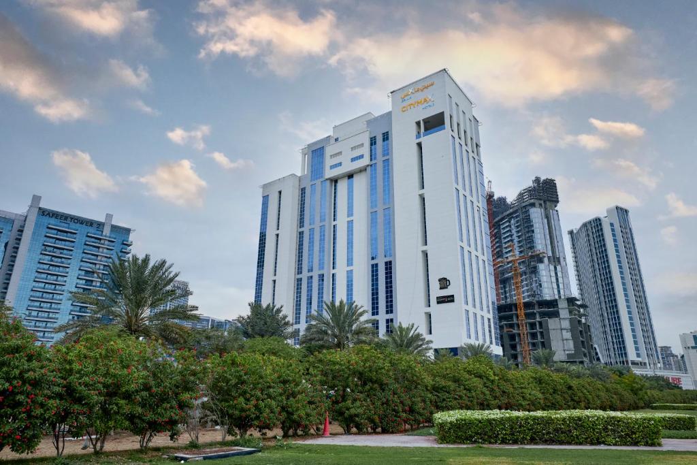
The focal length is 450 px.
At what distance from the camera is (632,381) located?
60.0m

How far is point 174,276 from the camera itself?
30.7m

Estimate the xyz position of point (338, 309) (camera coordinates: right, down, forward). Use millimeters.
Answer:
(-977, 7612, 44781)

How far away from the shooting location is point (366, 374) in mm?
25250

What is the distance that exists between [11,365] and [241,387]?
29.7 ft

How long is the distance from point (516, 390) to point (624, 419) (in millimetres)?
16491

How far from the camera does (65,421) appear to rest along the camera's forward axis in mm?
14023

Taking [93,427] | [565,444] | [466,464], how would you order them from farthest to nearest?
[565,444] → [93,427] → [466,464]

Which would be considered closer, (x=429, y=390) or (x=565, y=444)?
(x=565, y=444)

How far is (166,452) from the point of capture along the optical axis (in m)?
16.4

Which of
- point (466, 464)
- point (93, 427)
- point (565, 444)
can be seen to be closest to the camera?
point (466, 464)

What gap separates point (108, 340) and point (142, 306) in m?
8.04

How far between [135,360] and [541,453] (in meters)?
14.5

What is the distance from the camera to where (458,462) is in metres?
12.2

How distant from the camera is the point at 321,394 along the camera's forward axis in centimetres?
2378

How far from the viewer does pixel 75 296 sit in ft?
94.2

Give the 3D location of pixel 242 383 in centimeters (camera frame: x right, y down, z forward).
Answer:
(-462, 660, 1975)

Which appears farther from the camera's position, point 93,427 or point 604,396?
point 604,396

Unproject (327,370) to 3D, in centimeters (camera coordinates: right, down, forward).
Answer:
(-119, 770, 2520)

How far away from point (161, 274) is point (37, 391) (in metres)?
17.2

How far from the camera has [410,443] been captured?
1912 cm

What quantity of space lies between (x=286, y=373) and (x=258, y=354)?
1.62m

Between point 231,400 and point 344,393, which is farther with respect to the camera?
point 344,393
